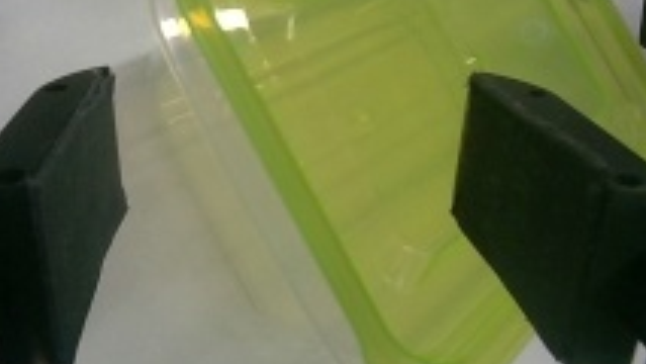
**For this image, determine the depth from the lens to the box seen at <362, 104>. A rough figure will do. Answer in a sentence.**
It's 20 cm away.

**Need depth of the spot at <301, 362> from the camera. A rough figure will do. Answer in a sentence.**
It's roughly 17 cm from the lens.

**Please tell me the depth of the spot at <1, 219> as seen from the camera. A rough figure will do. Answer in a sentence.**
I'd say 7 cm.

